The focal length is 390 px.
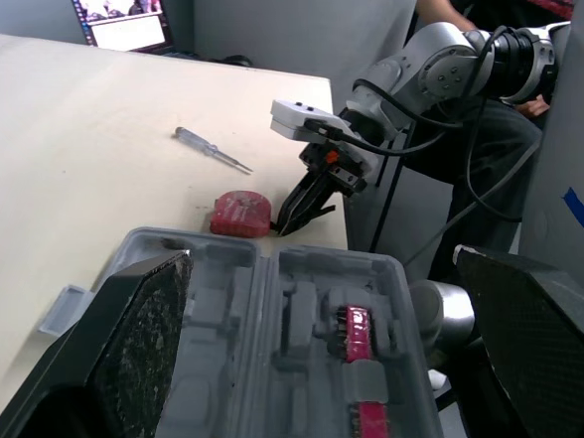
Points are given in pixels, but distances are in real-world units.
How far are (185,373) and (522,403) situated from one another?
224 mm

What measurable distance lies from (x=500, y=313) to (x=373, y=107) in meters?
0.307

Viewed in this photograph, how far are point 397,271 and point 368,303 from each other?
0.045 meters

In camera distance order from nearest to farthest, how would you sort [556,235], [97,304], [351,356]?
1. [97,304]
2. [556,235]
3. [351,356]

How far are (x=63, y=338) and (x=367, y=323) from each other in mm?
256

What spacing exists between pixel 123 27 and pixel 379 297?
1.028 m

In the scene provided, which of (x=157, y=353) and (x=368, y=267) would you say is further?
(x=368, y=267)

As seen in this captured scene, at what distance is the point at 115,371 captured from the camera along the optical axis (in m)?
0.062

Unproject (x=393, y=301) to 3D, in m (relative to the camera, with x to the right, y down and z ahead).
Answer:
(0.084, 0.067, 0.322)

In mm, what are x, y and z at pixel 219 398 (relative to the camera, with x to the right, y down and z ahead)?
(-45, 112, 245)

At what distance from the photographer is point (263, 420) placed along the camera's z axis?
0.769 feet

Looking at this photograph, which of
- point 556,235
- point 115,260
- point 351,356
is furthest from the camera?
point 115,260

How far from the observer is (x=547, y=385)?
0.223 ft

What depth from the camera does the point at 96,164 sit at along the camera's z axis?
44.1cm

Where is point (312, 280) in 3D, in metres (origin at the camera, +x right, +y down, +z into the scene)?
(0.018, 0.051, 0.331)

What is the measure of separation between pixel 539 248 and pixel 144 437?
0.243 meters

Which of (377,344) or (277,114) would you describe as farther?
(277,114)

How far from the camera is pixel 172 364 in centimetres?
8.7

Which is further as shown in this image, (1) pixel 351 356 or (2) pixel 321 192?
(2) pixel 321 192

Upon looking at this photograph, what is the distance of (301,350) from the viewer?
0.277 m

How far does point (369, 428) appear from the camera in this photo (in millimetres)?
235

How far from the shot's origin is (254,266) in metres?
0.327

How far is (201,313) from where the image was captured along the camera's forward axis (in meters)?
0.295
